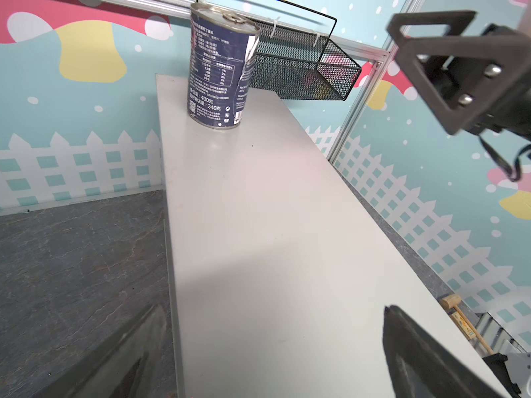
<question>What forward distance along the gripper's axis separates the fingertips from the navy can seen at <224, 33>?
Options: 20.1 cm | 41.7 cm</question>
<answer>20.1 cm</answer>
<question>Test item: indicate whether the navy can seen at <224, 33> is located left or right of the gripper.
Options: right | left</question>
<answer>left</answer>
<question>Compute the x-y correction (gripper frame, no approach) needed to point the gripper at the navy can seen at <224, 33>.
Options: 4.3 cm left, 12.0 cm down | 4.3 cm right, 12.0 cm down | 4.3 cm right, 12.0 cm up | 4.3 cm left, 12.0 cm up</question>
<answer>4.3 cm left, 12.0 cm up</answer>
